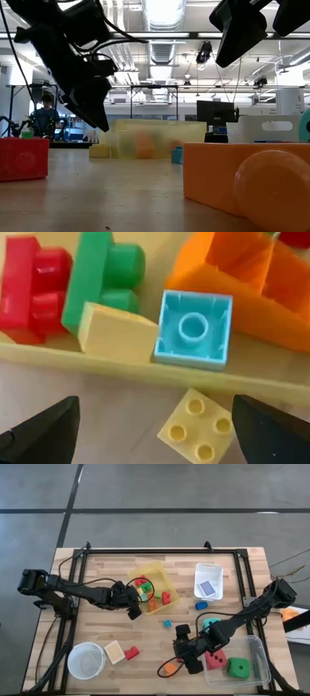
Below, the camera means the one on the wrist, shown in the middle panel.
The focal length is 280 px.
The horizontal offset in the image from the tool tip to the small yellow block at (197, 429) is 2 cm to the right.
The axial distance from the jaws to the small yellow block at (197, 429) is 2 cm.
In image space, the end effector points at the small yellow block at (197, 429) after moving down.
